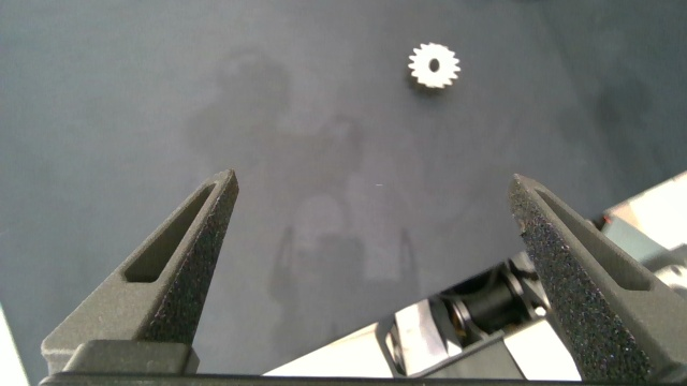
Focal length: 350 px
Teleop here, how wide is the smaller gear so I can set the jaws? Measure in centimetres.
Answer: 4.5 cm
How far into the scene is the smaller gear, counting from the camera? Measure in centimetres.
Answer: 32.5 cm
